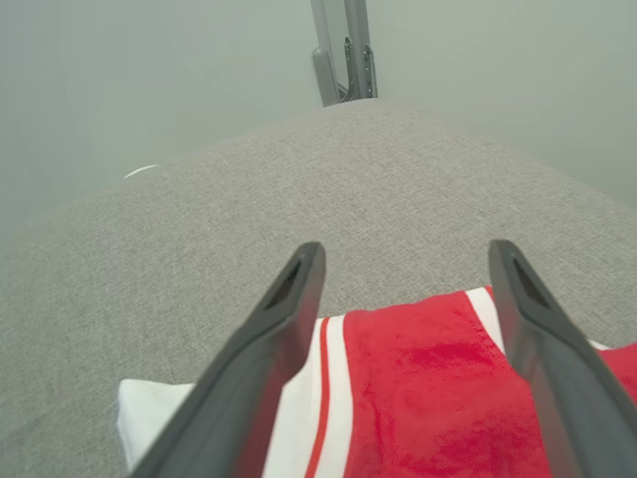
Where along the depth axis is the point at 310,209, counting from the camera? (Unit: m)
Around 0.323 m.
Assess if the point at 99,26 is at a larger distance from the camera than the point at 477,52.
Yes.
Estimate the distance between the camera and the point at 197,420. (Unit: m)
Around 0.068 m.
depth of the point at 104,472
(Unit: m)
Around 0.212 m.
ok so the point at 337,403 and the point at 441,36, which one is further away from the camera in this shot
The point at 441,36.
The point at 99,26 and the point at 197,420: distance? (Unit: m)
Around 0.943 m.
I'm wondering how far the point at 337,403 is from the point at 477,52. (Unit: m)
Around 0.702 m.
